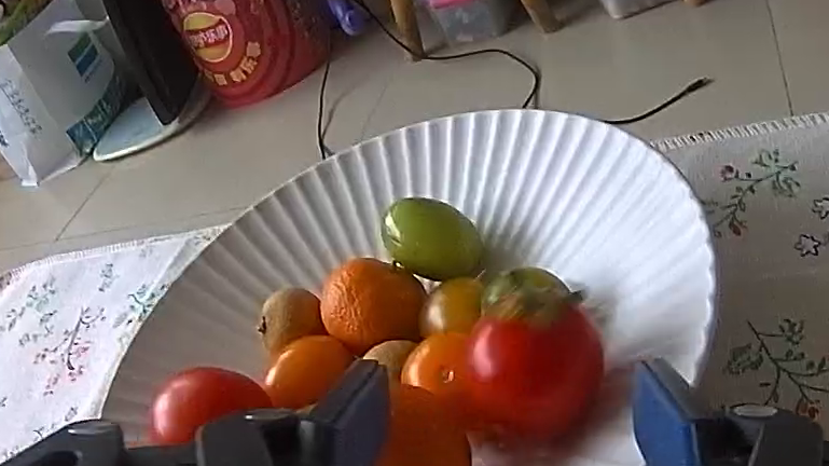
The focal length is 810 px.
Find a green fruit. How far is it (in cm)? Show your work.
Location: (429, 238)
Edge pixels: (381, 233), (482, 245)
Span in pixels = √((482 − 381)² + (245 − 233)²) = 102 px
Actual span ≈ 3.4 cm
Depth = focal length × actual span / span in pixels = 810 × 3.4 / 102 = 27.0 cm
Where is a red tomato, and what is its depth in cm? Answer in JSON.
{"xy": [202, 394], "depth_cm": 21.5}
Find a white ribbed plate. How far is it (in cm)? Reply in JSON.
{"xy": [567, 194], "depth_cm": 26.9}
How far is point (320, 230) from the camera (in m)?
0.305
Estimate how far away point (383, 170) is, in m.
0.311
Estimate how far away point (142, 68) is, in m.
1.252
